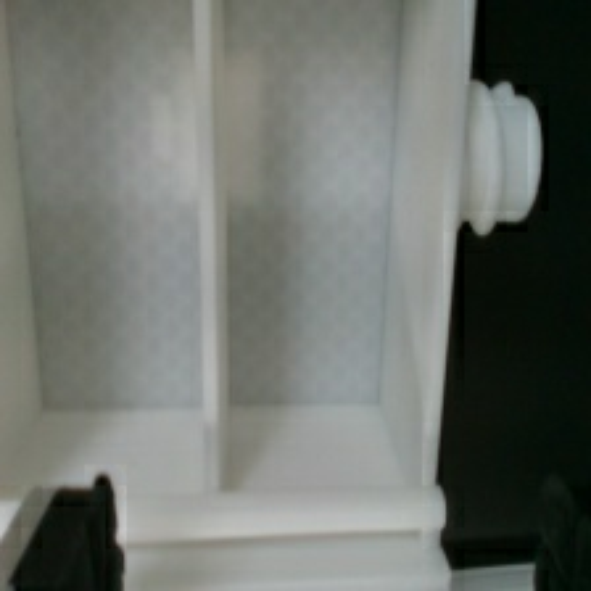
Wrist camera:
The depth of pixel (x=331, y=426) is 15.3 centimetres.
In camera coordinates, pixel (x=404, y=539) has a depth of 11.2 centimetres.
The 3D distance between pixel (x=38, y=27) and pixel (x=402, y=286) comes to 12.4 centimetres.
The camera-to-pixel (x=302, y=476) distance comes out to 13.5 centimetres.
